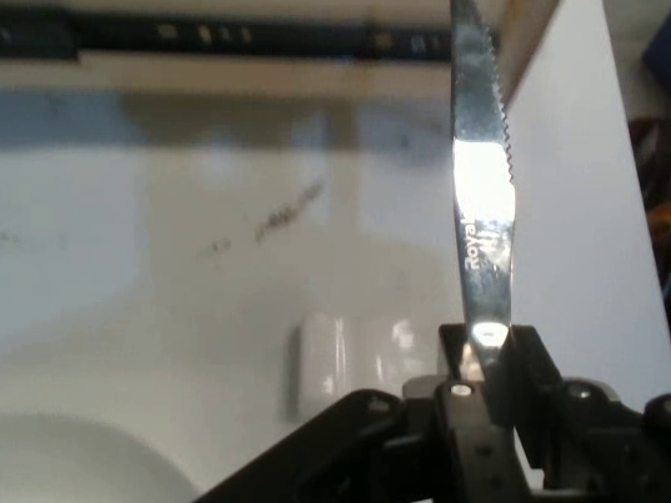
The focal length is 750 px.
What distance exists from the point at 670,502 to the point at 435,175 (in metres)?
0.303

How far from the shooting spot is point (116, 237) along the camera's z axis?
36.2 cm

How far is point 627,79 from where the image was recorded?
1.149 m

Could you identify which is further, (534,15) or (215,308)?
(215,308)

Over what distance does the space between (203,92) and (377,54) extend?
0.089 m

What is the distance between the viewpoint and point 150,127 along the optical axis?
0.390 m

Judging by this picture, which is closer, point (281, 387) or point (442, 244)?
point (281, 387)

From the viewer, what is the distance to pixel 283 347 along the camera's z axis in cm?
34.7

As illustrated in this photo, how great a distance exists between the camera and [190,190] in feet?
1.235

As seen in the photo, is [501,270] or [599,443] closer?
[599,443]

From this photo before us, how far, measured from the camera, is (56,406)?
32.7 cm

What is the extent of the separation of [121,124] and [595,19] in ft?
0.921

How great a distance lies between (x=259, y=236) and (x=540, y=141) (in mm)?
163

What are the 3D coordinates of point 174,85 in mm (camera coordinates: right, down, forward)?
(-77, -80, 365)

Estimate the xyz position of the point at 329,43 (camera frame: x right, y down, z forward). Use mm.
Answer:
(-3, -94, 341)

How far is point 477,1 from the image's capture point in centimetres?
31.8

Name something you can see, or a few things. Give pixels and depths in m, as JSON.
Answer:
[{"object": "serrated blade", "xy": [480, 182], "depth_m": 0.186}]

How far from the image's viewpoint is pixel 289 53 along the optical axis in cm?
34.4
